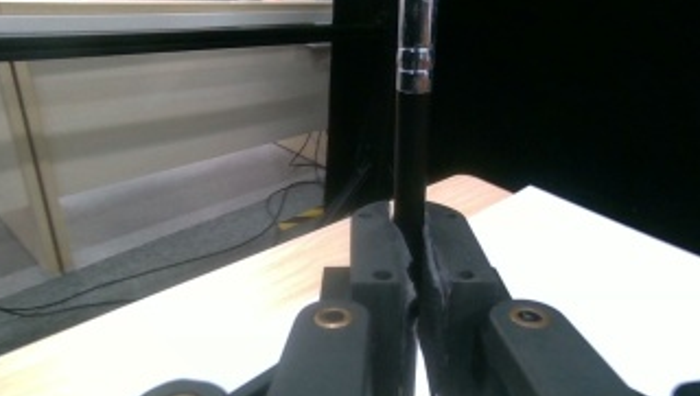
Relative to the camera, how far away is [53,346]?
1.102 feet

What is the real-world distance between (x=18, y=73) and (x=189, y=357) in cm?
107.0

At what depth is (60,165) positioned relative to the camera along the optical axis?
1.231 metres

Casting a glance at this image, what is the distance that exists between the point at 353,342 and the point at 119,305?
139.6 centimetres

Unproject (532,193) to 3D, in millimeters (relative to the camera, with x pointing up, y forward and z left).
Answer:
(5, 605, -235)

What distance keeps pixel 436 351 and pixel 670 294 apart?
46.1 cm

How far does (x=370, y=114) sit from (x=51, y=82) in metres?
0.829

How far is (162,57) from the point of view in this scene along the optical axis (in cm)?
132.5

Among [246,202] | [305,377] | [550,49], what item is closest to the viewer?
[305,377]

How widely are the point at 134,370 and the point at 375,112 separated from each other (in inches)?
47.71

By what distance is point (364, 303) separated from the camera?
3.02 inches

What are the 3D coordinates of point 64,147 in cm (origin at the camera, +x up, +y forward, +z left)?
(12.8, 122.4, 72.8)

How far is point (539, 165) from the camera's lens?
1.141m

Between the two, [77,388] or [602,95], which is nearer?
[77,388]

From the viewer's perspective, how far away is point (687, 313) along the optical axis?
411 millimetres

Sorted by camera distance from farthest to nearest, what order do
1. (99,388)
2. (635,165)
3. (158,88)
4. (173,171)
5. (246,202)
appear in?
(246,202)
(173,171)
(158,88)
(635,165)
(99,388)

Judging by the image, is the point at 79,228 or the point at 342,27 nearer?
the point at 342,27

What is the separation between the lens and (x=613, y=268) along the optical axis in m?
0.466

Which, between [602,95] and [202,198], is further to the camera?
[202,198]

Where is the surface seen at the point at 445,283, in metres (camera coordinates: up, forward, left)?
(-0.014, 0.077, -0.016)

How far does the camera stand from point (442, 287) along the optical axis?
78 millimetres

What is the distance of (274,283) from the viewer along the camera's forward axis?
16.73 inches

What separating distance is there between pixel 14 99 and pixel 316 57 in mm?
951
